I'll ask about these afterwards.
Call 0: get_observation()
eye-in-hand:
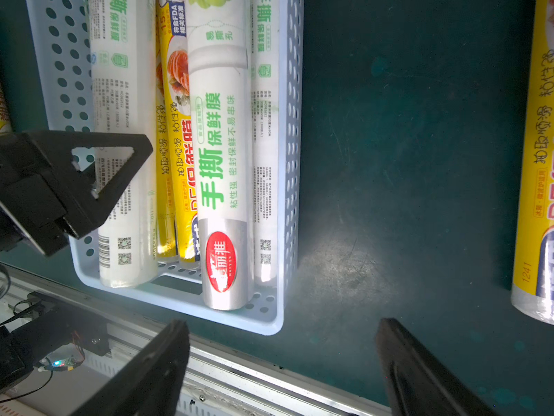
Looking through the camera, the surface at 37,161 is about 14.4 cm away.
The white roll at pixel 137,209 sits 21.9 cm from the camera.
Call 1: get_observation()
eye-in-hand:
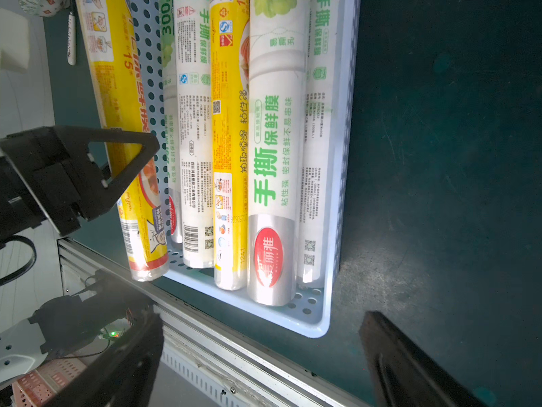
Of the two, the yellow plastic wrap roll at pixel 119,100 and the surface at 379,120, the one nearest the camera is the yellow plastic wrap roll at pixel 119,100.
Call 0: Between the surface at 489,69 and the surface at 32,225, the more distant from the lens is the surface at 489,69.
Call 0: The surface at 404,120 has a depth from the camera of 21.2 cm.
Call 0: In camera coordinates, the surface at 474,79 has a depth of 19.1 cm.
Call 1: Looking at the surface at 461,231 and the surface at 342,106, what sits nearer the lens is the surface at 342,106.
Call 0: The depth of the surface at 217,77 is 16.7 cm.
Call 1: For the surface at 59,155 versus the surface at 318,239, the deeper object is the surface at 318,239.
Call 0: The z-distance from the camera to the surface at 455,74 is 19.4 cm.
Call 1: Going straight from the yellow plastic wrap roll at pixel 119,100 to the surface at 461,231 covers 31.6 cm.
